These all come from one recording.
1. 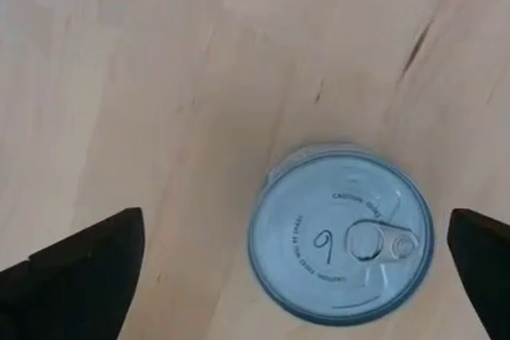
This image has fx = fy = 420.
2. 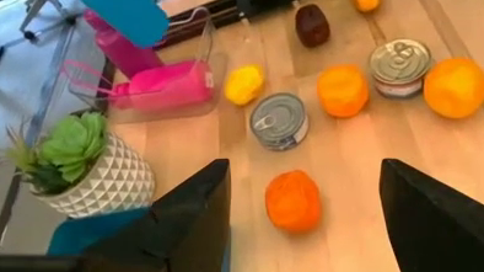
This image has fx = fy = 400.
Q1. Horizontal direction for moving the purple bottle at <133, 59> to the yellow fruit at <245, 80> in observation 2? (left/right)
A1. right

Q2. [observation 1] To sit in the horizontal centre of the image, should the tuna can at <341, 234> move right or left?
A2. left

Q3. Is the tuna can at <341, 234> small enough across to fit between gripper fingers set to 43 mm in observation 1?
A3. No

